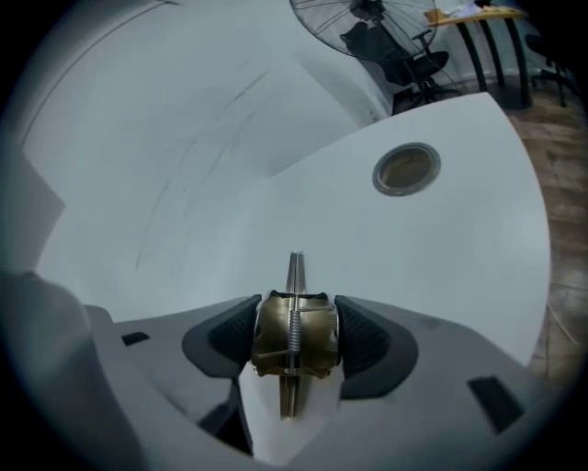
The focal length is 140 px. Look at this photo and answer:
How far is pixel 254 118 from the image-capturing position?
0.460 metres

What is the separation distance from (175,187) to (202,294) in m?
0.399

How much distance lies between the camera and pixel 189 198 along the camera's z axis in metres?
0.394

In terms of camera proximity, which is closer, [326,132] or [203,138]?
[203,138]

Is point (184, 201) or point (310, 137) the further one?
point (310, 137)

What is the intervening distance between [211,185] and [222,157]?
108 mm

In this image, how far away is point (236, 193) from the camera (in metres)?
0.477

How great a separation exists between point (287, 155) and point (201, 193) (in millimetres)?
379

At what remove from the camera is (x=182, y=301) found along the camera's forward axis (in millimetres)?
404

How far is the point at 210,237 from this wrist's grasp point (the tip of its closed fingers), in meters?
0.453

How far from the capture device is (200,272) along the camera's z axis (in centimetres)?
43.8

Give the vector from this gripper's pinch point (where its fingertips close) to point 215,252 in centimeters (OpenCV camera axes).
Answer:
(-28.7, 2.3, 35.5)

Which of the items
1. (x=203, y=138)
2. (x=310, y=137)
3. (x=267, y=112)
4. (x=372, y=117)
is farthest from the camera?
(x=372, y=117)

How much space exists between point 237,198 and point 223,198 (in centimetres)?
5.0

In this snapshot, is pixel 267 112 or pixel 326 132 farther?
pixel 326 132

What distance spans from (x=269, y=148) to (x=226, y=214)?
318 mm

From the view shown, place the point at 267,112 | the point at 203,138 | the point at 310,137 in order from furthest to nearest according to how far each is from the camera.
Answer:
1. the point at 310,137
2. the point at 267,112
3. the point at 203,138

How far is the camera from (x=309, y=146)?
61.3 centimetres

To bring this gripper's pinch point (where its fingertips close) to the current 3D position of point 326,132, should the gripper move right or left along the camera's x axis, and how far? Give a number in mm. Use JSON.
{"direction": "right", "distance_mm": 173}

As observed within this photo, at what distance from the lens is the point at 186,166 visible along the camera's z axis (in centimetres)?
37.0

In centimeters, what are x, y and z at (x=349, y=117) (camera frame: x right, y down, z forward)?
(35.9, -76.8, 74.5)

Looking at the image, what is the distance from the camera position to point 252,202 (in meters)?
0.512

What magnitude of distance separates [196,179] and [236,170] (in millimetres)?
146

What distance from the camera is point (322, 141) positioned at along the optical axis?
2.134 feet

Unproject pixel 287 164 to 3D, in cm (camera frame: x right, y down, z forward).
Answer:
(-3.9, -29.2, 56.6)

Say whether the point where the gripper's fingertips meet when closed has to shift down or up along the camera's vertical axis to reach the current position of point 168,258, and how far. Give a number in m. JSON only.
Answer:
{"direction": "down", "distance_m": 0.041}

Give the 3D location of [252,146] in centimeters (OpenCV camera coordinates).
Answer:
(-17.1, -33.0, 47.9)
